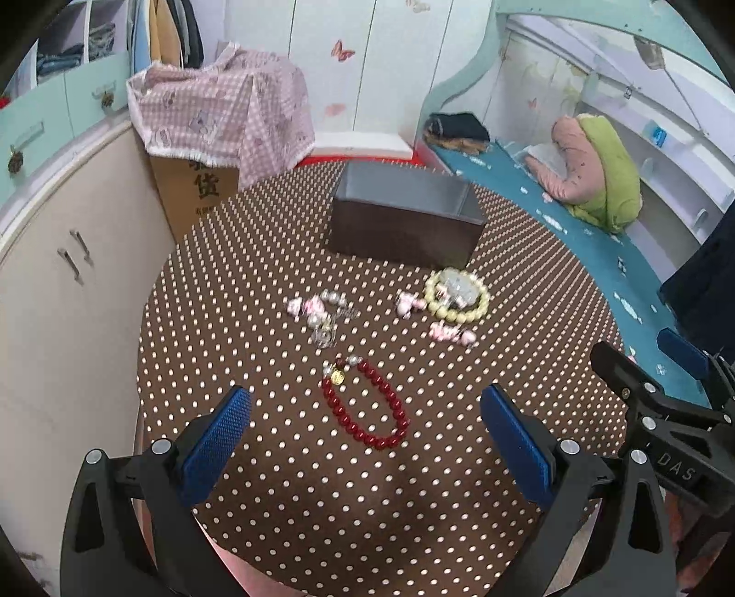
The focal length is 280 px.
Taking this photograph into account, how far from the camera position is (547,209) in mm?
1107

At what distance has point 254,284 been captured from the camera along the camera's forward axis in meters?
0.255

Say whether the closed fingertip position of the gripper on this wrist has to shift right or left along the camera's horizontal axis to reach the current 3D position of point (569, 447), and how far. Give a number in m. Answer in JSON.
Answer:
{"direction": "right", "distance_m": 0.059}

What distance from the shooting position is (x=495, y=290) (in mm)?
291

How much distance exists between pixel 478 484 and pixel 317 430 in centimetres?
12.6

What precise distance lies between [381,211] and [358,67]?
151.0cm

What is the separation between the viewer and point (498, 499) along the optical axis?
16.0 cm

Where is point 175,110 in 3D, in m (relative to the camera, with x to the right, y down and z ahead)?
(-0.618, -0.631, 0.580)

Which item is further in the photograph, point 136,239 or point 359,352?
point 136,239

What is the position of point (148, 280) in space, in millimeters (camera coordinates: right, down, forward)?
(-848, -103, 846)

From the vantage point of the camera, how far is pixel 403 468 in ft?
0.573

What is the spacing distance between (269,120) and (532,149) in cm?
142.8

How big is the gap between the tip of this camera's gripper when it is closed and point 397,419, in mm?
81

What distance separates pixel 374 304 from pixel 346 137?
1.459m

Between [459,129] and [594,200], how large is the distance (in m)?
0.817

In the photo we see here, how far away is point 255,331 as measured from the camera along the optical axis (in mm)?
225

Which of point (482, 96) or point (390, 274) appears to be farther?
point (482, 96)

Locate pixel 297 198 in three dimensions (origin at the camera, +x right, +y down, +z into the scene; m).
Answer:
(-0.095, -0.145, 0.351)

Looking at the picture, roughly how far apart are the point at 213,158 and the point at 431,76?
51.60 inches

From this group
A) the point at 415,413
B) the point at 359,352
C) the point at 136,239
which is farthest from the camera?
the point at 136,239

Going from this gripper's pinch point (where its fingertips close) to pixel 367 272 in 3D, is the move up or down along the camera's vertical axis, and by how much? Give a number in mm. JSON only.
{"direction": "up", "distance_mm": 70}

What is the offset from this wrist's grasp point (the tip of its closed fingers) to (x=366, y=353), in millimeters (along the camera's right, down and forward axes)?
(-2, 2, 96)

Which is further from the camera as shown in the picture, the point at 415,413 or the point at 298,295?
the point at 298,295

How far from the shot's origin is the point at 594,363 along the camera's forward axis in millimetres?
120

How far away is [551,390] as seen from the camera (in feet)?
0.727

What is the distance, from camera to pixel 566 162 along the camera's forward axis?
43.63 inches

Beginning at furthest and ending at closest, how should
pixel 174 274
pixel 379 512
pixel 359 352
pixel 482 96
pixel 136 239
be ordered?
pixel 482 96, pixel 136 239, pixel 174 274, pixel 359 352, pixel 379 512
